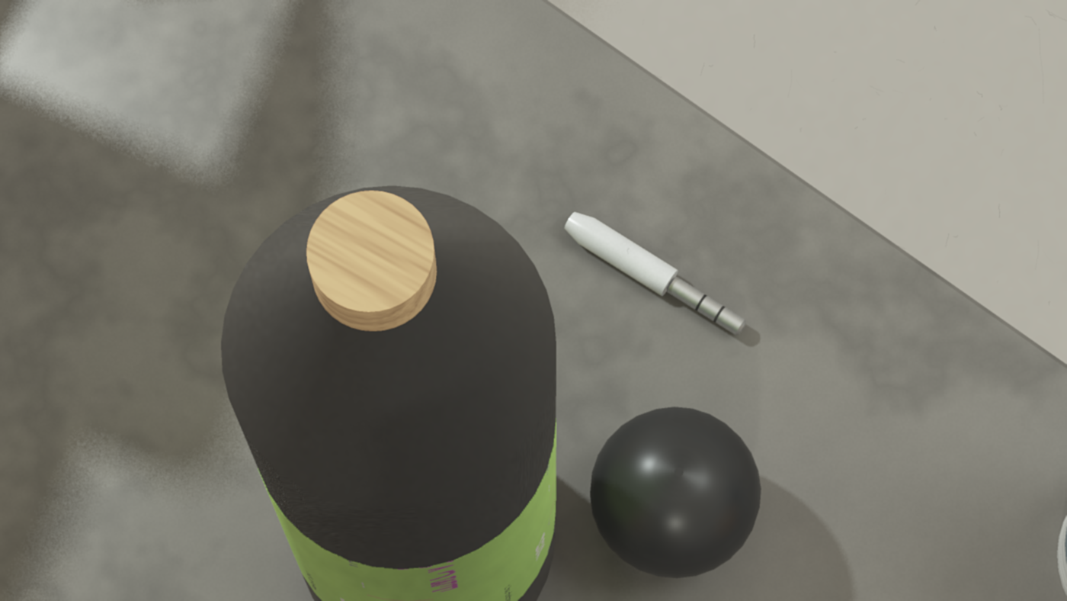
Question: What depth would a depth sensor at the camera report for point (982, 435)?
Answer: Its depth is about 38.2 inches.

Question: What depth would a depth sensor at the camera report for the plug at (647, 268)?
Answer: Its depth is about 38.5 inches.

Question: What depth would a depth sensor at the camera report for point (449, 295)?
Answer: Its depth is about 27.2 inches.

Question: What depth would a depth sensor at the camera report for the ball at (675, 492)?
Answer: Its depth is about 35.7 inches.

